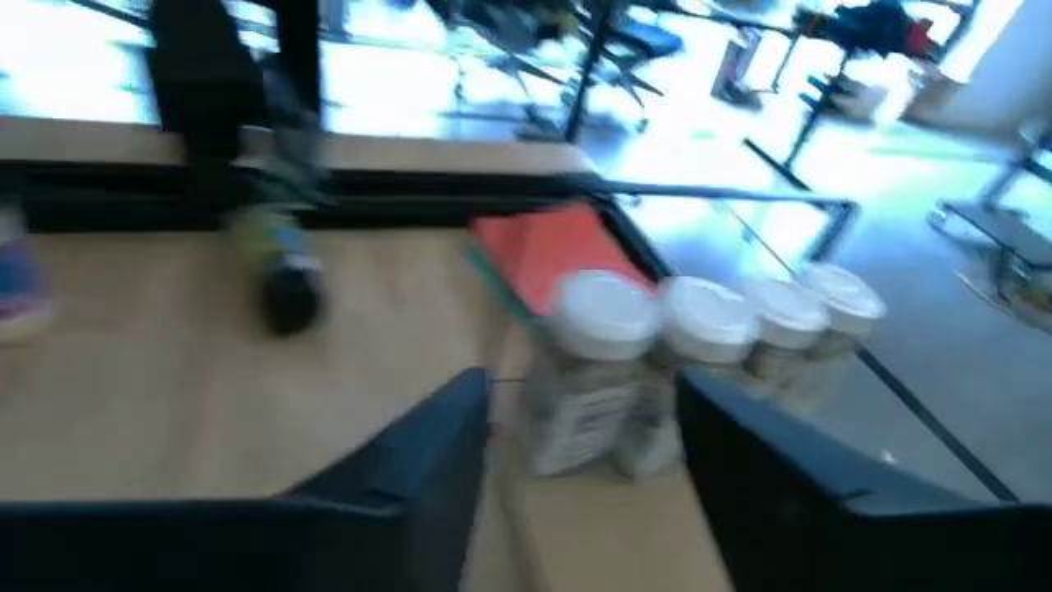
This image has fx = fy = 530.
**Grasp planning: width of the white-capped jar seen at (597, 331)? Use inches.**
Approximately 2.0 in.

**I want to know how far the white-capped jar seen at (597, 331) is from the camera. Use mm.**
Approximately 216 mm.

